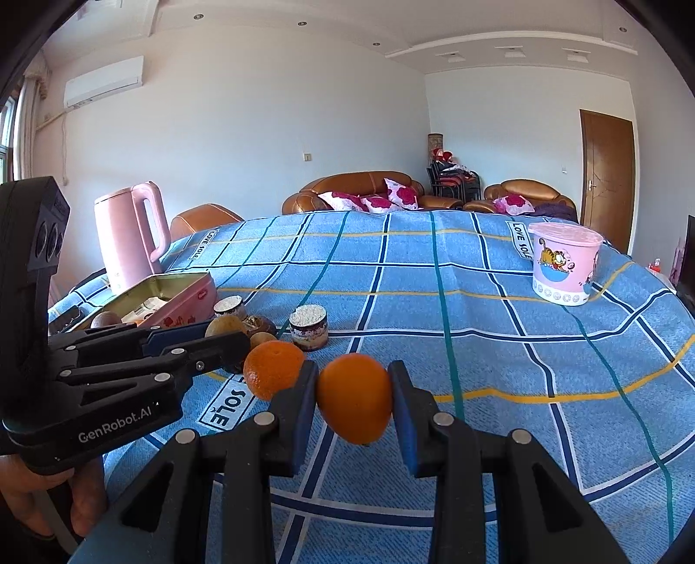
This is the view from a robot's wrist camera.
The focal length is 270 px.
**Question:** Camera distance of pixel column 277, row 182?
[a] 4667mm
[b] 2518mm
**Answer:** [b]

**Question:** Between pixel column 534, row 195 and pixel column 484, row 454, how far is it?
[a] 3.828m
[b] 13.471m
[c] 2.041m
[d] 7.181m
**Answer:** [a]

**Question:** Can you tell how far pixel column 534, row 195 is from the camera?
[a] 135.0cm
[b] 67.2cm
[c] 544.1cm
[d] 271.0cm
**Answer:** [d]

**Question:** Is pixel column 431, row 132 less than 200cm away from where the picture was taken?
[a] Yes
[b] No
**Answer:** [b]

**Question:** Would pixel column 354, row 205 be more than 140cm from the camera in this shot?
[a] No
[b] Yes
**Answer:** [b]

